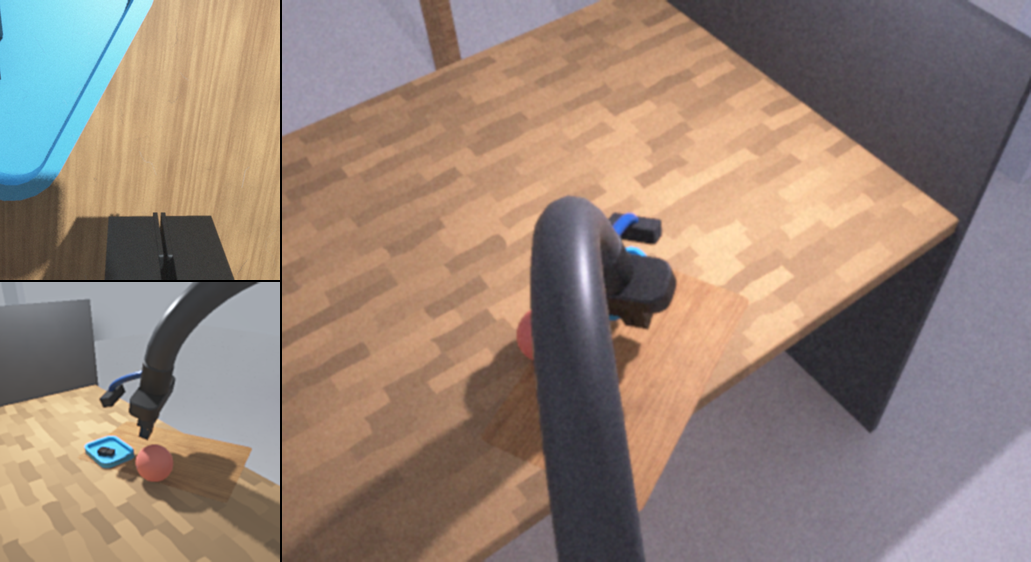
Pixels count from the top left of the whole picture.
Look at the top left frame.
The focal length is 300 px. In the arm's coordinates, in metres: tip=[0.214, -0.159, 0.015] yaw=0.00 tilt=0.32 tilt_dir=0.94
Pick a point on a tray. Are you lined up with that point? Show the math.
Tray: at (32, 94)
Where the gripper would land: (135, 195)
Gap right in the image: about -0.040 m
Gap up in the image: about 0.046 m
Image right, in the arm's axes = (cos(yaw), sin(yaw)) = (cos(0.00), sin(0.00)) = (1.000, 0.000)
Image up, in the arm's axes = (-sin(yaw), cos(yaw)) = (0.000, 1.000)
Move = gap right * image right + gap up * image up = -0.040 * (1.000, 0.000) + 0.046 * (0.000, 1.000) = (-0.040, 0.046) m
Target = tip + move = (0.214, -0.159) + (-0.040, 0.046) = (0.174, -0.113) m
Length of the move = sqrt((-0.040)^2 + 0.046^2) = 0.061 m
Lined up (within 0.02 m)? 0.061 >= 0.02, so no
